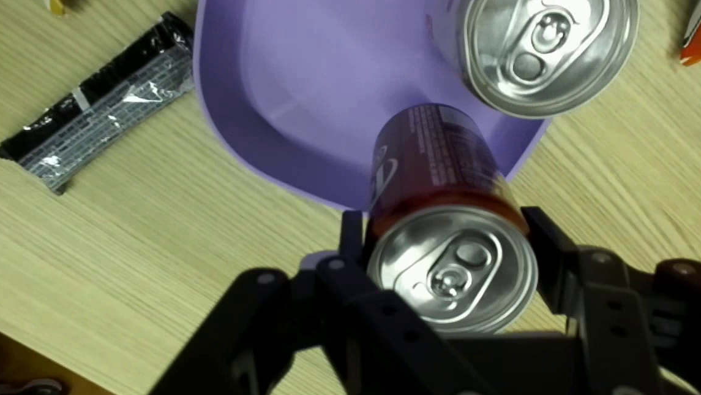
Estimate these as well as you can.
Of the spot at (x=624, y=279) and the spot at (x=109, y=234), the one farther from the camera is the spot at (x=109, y=234).
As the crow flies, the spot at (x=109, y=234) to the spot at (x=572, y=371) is 0.318 meters.
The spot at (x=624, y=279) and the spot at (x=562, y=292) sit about 0.022 meters from each other.
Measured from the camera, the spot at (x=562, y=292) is 0.130 meters away.
